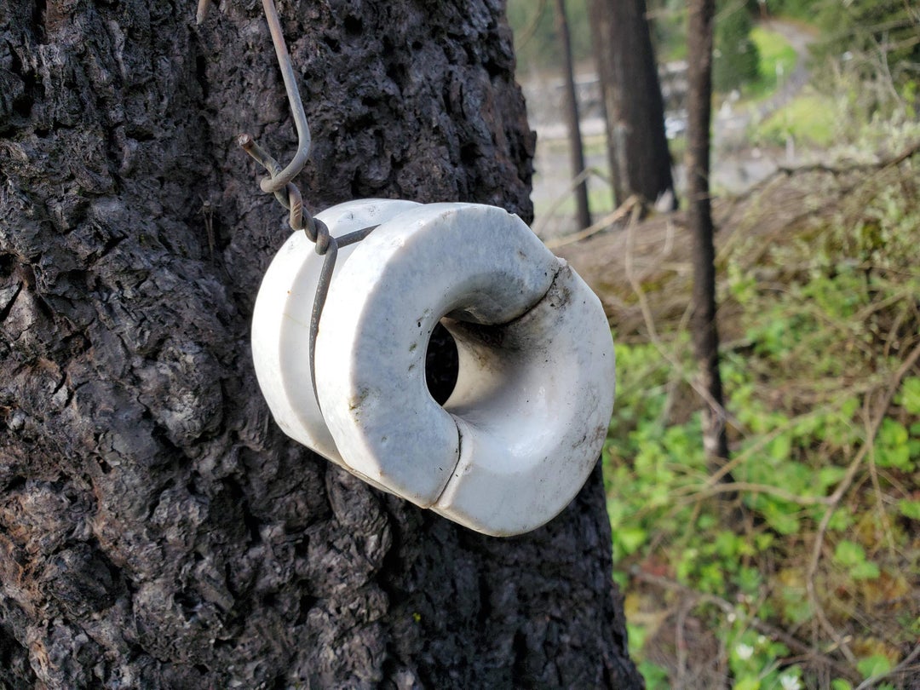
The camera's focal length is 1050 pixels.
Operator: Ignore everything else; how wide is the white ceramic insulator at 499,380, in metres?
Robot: 0.090 m
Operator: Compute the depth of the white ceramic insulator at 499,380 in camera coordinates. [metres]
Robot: 0.290 m
